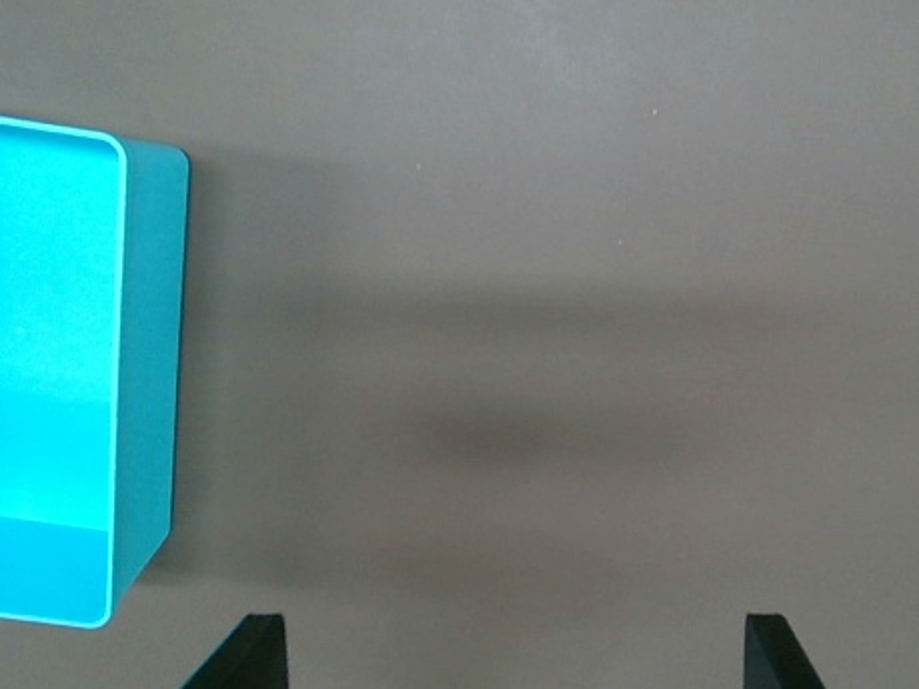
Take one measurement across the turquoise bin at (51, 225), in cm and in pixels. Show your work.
True span ≈ 33.3 cm
Opposite edges: (30, 619), (55, 127)
Apparent span = √((55 - 30)² + (619 - 127)²) = 493 px
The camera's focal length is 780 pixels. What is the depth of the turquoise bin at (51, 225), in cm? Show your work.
Distance from the camera = focal length · true span / apparent span = 780 · 33.3 / 493 = 52.7 cm
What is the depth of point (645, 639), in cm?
63.1
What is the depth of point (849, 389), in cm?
58.1
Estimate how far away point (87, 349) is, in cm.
56.6
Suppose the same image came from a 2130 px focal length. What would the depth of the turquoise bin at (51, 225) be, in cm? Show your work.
Distance from the camera = focal length · true span / apparent span = 2130 · 33.3 / 493 = 143.9 cm
